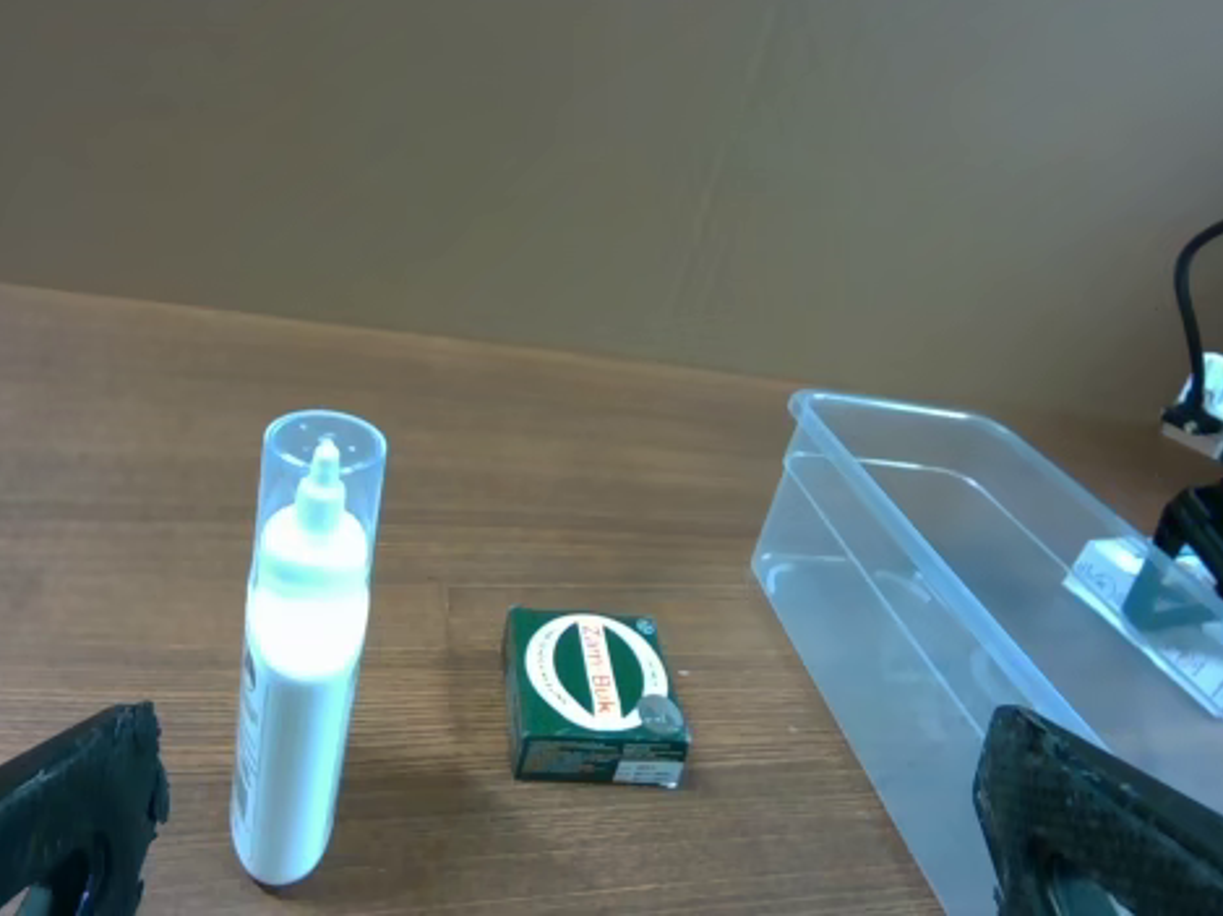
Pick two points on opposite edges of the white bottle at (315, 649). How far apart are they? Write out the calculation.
Physical size: about 2.8 cm
Edge pixels: (245, 641), (359, 654)
Size in the image = sqrt((359 - 245)^2 + (654 - 641)^2) = 115 px
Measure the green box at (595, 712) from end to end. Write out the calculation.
Physical size: about 6.6 cm
Edge pixels: (591, 782), (601, 613)
Size in the image = sqrt((601 - 591)^2 + (782 - 613)^2) = 169 px
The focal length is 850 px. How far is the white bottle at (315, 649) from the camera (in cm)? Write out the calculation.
Distance from the camera = focal length * physical size / size in the image = 850 * 2.8 / 115 = 20.7 cm
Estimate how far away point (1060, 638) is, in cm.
39.3
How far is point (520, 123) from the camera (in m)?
0.54
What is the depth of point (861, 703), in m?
0.35
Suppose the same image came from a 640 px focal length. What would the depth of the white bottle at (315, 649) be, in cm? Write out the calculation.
Distance from the camera = focal length * physical size / size in the image = 640 * 2.8 / 115 = 15.6 cm
